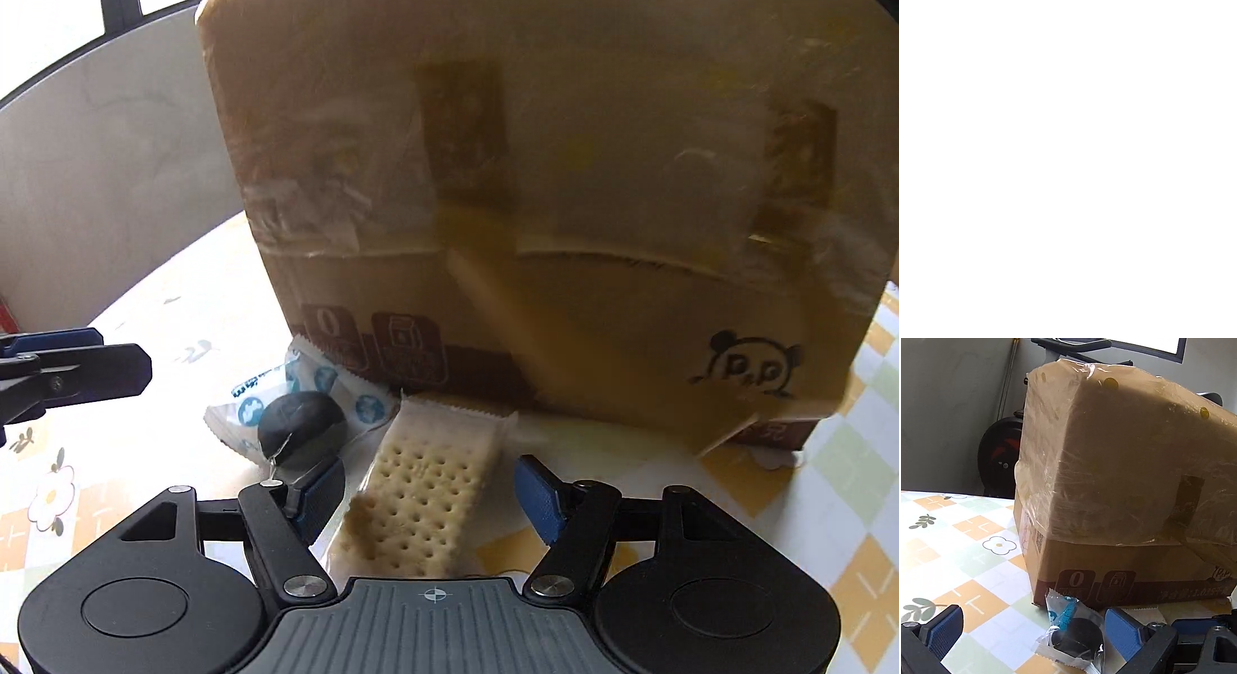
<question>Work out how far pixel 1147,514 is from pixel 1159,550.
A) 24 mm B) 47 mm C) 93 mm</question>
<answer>B</answer>
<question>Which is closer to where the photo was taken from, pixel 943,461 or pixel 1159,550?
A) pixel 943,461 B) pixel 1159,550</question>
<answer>B</answer>
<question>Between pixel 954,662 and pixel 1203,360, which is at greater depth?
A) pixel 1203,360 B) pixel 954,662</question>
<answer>A</answer>
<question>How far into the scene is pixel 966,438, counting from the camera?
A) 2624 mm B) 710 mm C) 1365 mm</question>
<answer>C</answer>
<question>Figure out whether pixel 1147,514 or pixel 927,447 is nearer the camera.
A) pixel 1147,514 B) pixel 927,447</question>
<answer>A</answer>
